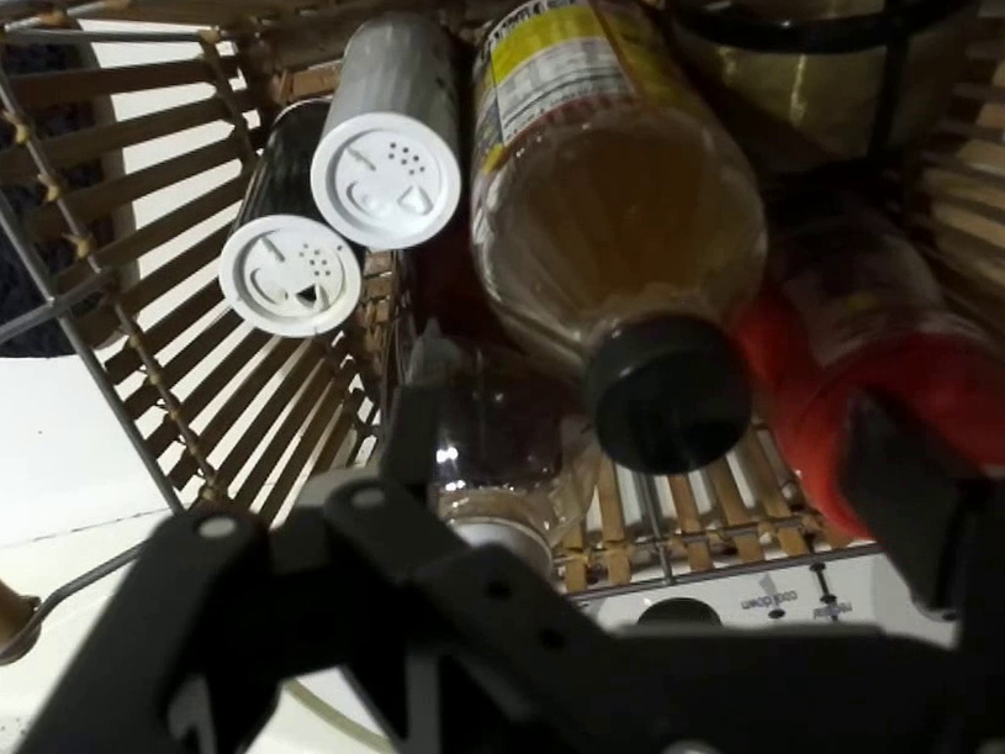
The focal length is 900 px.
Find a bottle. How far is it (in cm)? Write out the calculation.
Location: (617, 209)
Opposite edges: (472, 232), (763, 232)
Size in the image = 763 − 472 = 291 px
Physical size ≈ 6.8 cm
Distance = focal length × physical size / size in the image = 900 × 6.8 / 291 = 21.0 cm
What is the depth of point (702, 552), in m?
0.343
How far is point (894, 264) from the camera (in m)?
0.299
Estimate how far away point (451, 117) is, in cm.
25.1
